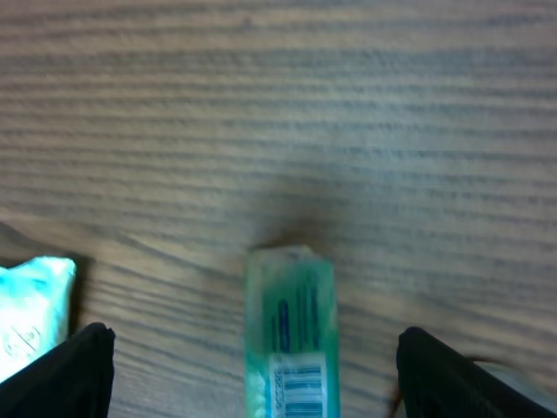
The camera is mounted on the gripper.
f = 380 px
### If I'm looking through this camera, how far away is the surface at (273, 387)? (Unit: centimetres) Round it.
11

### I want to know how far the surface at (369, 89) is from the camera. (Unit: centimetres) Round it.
16

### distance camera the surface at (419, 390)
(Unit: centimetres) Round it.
9

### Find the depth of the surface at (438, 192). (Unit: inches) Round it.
6

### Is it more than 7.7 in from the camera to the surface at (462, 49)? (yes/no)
no

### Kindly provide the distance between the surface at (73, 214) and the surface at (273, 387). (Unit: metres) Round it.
0.12

